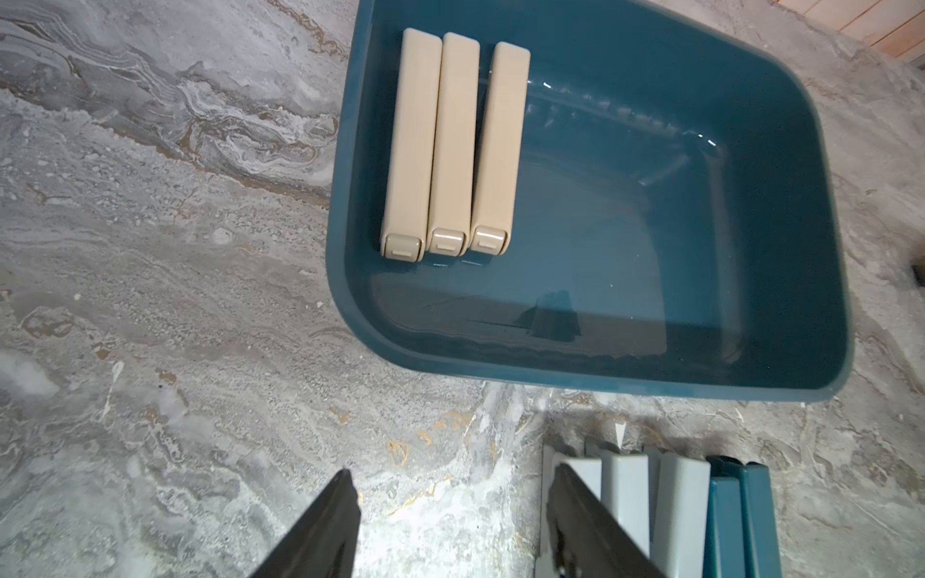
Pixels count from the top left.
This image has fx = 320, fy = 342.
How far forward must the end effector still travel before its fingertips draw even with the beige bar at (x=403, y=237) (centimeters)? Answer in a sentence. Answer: Projected onto the approach axis, the distance from the fingertips to the beige bar at (x=403, y=237) comes to 12.7 cm.
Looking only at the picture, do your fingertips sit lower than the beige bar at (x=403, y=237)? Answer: Yes.
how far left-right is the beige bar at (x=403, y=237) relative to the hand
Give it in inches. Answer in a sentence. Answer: The left-right offset of the beige bar at (x=403, y=237) with respect to the end effector is 1.2 in to the left.
